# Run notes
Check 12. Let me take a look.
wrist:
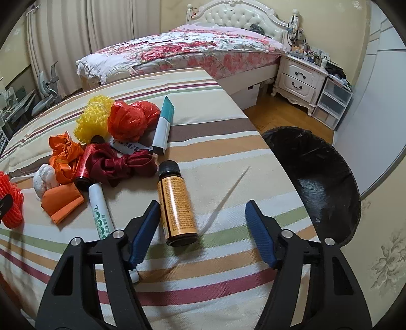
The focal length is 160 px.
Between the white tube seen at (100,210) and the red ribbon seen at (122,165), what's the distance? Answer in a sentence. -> Measured point to point, the white tube seen at (100,210) and the red ribbon seen at (122,165) are 46 millimetres apart.
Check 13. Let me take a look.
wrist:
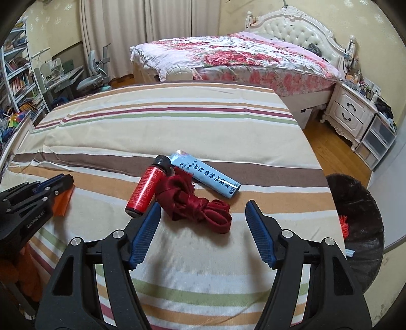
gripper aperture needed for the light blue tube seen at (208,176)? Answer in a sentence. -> The estimated width of the light blue tube seen at (208,176) is 20 millimetres.
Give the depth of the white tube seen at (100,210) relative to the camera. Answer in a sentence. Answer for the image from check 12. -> The white tube seen at (100,210) is at a depth of 108 millimetres.
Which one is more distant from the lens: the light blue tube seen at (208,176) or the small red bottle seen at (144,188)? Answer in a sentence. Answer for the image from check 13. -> Comparing the light blue tube seen at (208,176) with the small red bottle seen at (144,188), the object at greater depth is the light blue tube.
